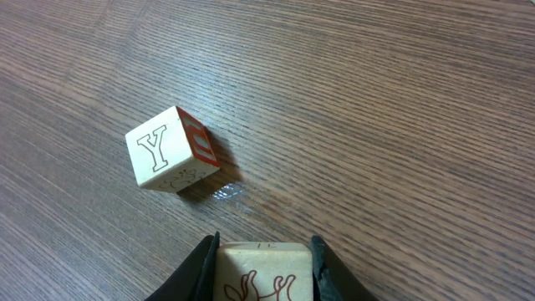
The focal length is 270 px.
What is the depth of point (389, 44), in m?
0.141
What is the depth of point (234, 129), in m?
0.152
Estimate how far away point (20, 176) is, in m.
0.187
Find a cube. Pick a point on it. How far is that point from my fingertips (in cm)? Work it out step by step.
Where the fingertips would meet: at (264, 249), depth ≈ 9.5 cm
Cube: at (173, 159), depth ≈ 12.2 cm
Forward = object depth − fingertip depth = 12.2 − 9.5 = 2.7 cm
Right of the fingertips ≈ -4.1 cm
Down from the fingertips ≈ -3.1 cm
Distance = √(forward² + right² + down²) = √(2.7² + (-4.1)² + (-3.1)²) = 5.8 cm
